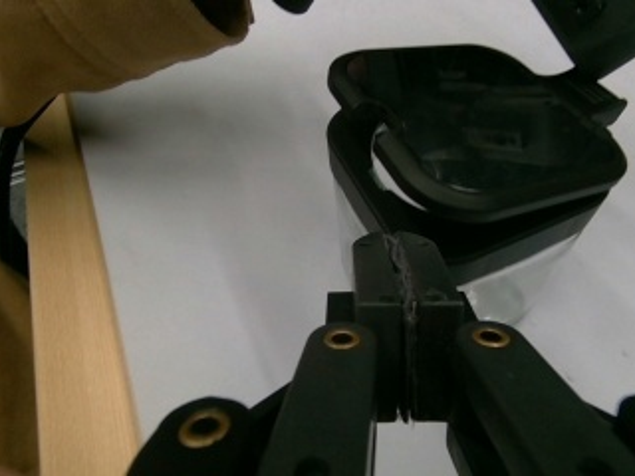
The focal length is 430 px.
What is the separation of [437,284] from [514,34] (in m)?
0.315

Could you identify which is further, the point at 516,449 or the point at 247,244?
the point at 247,244

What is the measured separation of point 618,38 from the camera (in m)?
0.124

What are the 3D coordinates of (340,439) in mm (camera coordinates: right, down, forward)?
(3, 23, 50)

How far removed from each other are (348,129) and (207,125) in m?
0.161

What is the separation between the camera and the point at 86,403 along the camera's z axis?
0.183m

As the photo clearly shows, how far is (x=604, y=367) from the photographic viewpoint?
0.167 meters

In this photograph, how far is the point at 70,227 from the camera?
241 millimetres

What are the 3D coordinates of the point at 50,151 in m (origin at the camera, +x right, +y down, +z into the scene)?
(-0.163, -0.053, 0.278)

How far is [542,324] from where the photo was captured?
181 mm

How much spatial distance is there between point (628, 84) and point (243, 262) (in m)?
0.274

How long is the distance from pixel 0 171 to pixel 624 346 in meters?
0.337

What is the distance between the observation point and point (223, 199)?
24.1cm

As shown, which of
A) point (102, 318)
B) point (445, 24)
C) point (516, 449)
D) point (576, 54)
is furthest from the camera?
point (445, 24)

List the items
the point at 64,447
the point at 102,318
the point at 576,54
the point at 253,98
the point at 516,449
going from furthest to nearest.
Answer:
the point at 253,98
the point at 102,318
the point at 64,447
the point at 576,54
the point at 516,449

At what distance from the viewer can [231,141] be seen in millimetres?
268

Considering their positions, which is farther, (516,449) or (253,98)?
(253,98)

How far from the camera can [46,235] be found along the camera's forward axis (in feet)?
0.787

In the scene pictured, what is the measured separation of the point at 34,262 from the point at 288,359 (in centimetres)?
14.4

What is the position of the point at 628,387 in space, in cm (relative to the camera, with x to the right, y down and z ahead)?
(12.5, 6.0, 16.2)

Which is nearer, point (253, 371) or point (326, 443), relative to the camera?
point (326, 443)

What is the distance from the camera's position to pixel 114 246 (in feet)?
0.751

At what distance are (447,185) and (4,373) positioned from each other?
0.211 meters
